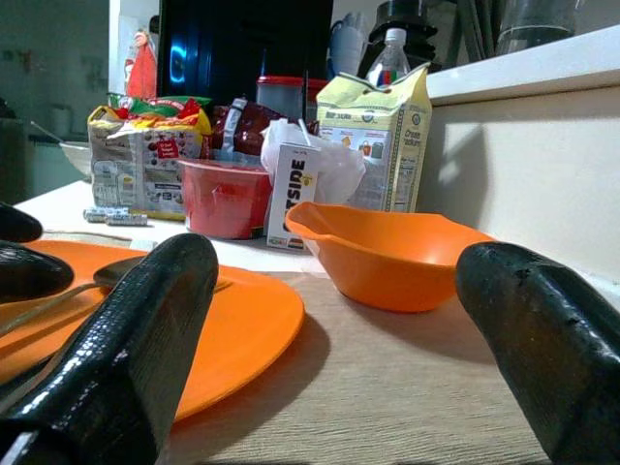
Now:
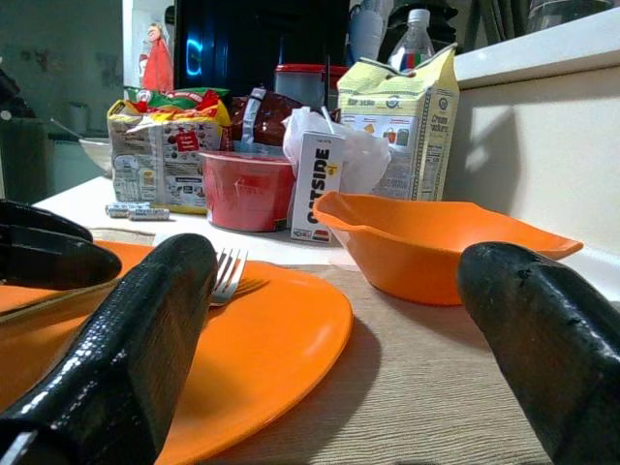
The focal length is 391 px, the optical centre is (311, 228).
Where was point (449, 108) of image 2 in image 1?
[422, 123]
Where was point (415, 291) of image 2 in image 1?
[379, 298]
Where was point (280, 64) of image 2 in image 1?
[262, 75]
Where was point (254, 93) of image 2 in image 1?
[235, 103]
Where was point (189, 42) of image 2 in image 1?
[173, 50]
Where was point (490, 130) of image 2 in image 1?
[461, 146]
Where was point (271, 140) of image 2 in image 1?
[251, 150]
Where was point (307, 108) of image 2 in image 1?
[285, 120]
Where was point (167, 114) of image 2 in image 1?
[148, 121]
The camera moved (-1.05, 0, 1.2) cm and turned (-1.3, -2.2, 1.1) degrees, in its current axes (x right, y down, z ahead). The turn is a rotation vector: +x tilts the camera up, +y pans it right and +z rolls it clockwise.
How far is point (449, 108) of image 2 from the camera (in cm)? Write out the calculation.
Same point in image 1: (422, 123)
Lens distortion: small
Corrected for the turn = (422, 123) rotated by (1.3, 2.2, -1.1) degrees = (437, 110)
Disparity in x = 437 - 449 = -12 px
Pixels from centre = 437 - 311 = 126 px
Depth = (focal length * move right - pixels from centre * move ahead) / disparity = (391 * (-1.05) - 126 * 1.2) / (-12) = (-410.55 - 151.2) / (-12) = -561.75 / (-12) = 46.8 cm
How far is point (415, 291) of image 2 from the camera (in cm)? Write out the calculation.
Same point in image 1: (379, 298)
Lens distortion: small
Corrected for the turn = (379, 298) rotated by (1.3, 2.2, -1.1) degrees = (396, 288)
Disparity in x = 396 - 415 = -19 px
Pixels from centre = 396 - 311 = 85 px
Depth = (focal length * move right - pixels from centre * move ahead) / disparity = (391 * (-1.05) - 85 * 1.2) / (-19) = (-410.55 - 102) / (-19) = -512.55 / (-19) = 27.0 cm
